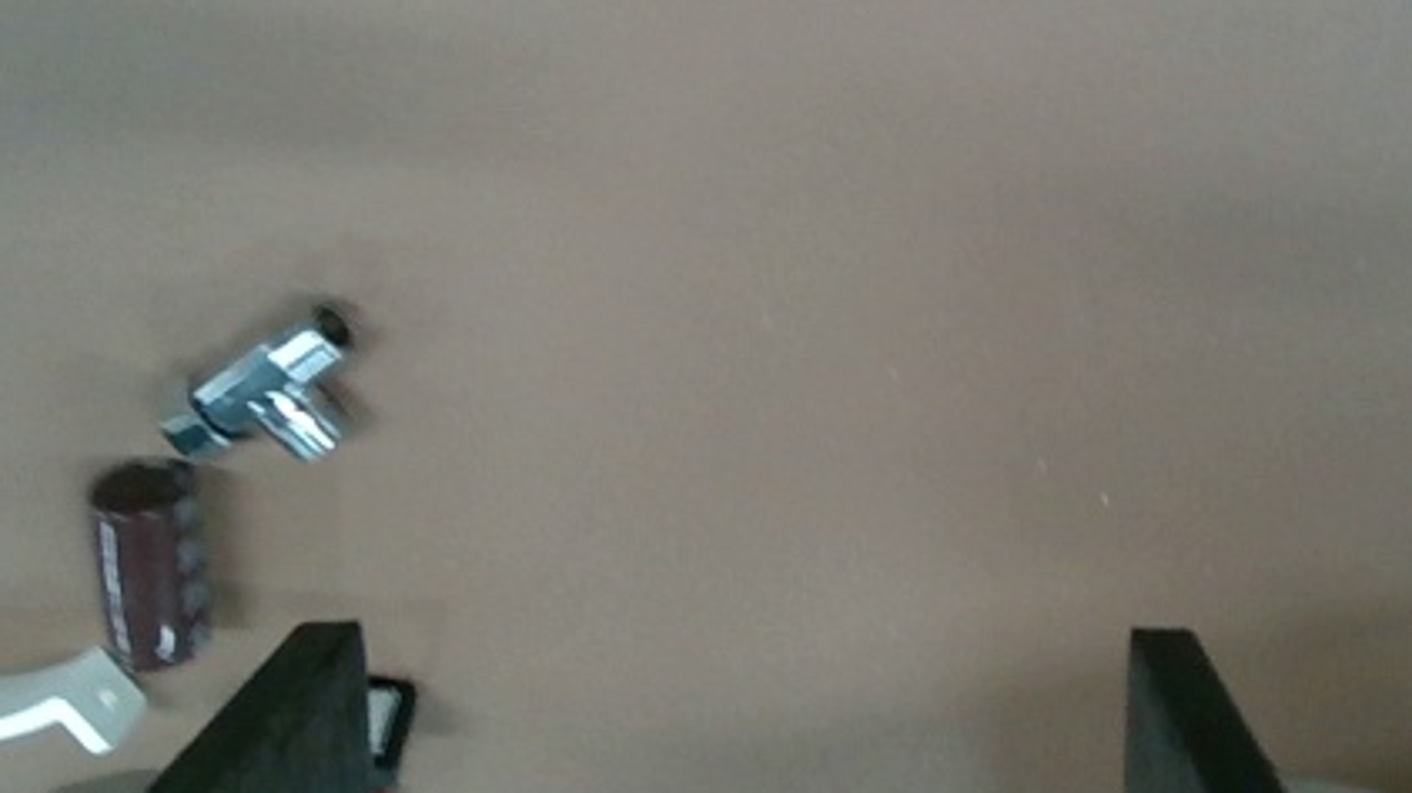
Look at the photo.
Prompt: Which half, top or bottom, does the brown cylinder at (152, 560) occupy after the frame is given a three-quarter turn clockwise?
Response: Bottom.

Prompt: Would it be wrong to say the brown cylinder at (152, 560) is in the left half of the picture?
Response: No.

